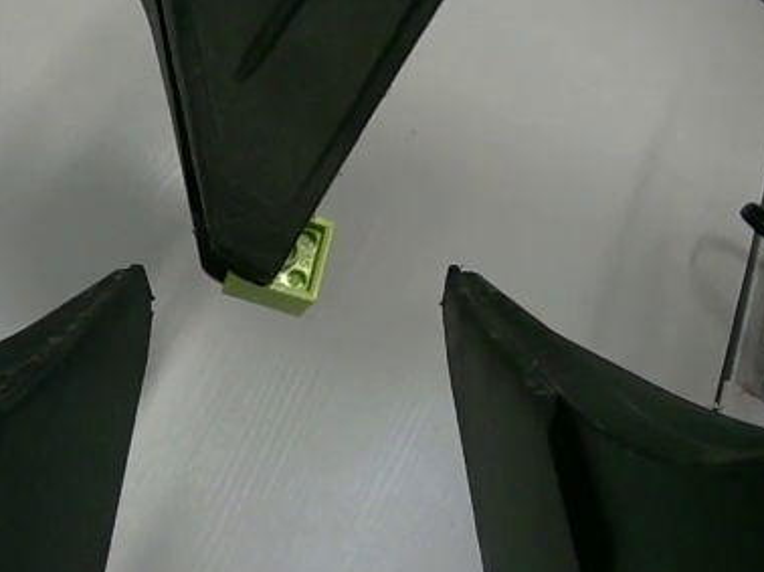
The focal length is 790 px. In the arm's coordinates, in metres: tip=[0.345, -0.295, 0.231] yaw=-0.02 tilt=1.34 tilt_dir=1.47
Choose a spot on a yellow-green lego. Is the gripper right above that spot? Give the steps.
Yellow-green lego: at (296, 288)
Spot straight below the gripper: (142, 455)
Offset right in the image ≈ -0.001 m
Offset up in the image ≈ -0.002 m
Image right, in the arm's axes = (cos(yaw), sin(yaw)) = (cos(-0.02), sin(-0.02)) = (1.000, -0.020)
Image up, in the arm's axes = (-sin(yaw), cos(yaw)) = (0.020, 1.000)
Move = offset right × image right + offset up × image up = -0.001 × (1.000, -0.020) + (-0.002) × (0.020, 1.000) = (-0.001, -0.002) m
Target = tip + move = (0.345, -0.295) + (-0.001, -0.002) = (0.344, -0.297) m
Distance to move = √((-0.001)² + (-0.002)²) = 0.002 m
Lined up (within 0.02 m)? 0.002 < 0.02, so yes
